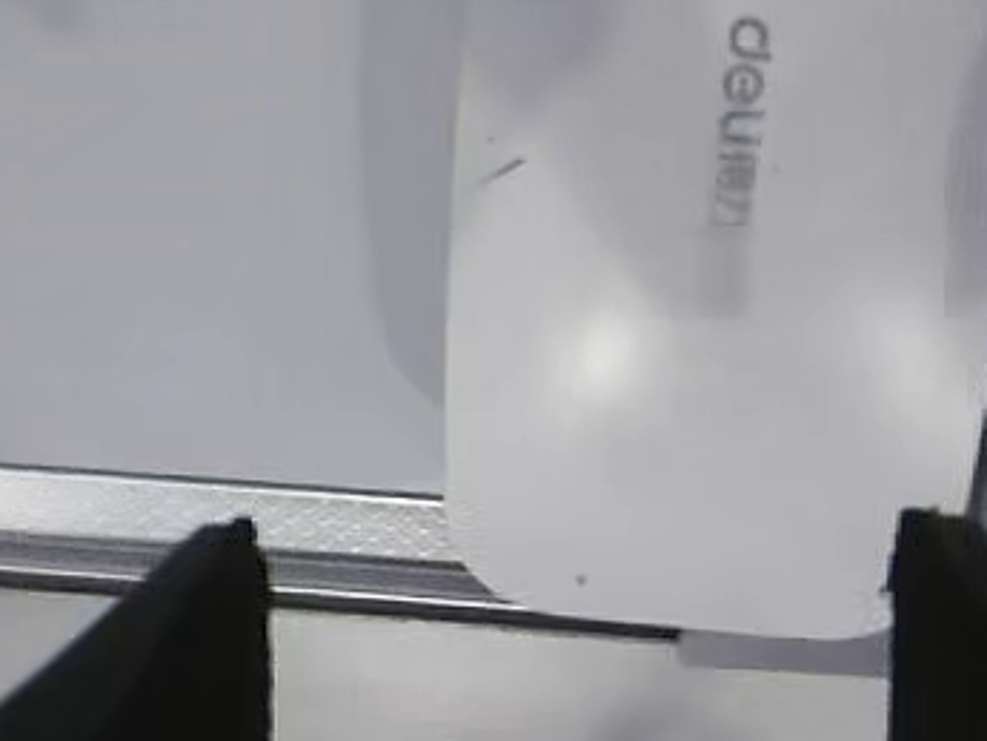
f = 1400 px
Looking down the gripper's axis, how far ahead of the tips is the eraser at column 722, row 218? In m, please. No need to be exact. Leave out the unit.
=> 0.05
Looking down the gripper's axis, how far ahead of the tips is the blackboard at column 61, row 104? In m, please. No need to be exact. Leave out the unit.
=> 0.09
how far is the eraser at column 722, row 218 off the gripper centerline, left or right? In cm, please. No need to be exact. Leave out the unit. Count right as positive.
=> 2
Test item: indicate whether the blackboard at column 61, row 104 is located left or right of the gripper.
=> left
